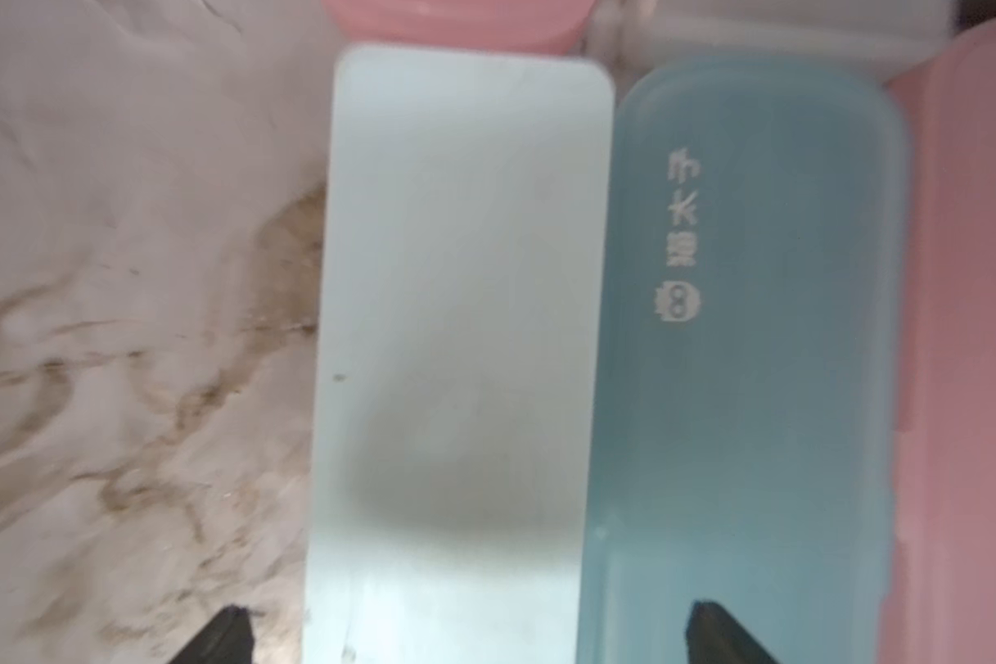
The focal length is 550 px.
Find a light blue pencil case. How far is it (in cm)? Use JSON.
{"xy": [758, 182], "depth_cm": 13.2}
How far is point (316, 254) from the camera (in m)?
0.149
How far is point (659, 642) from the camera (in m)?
0.139
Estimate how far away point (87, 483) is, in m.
0.150
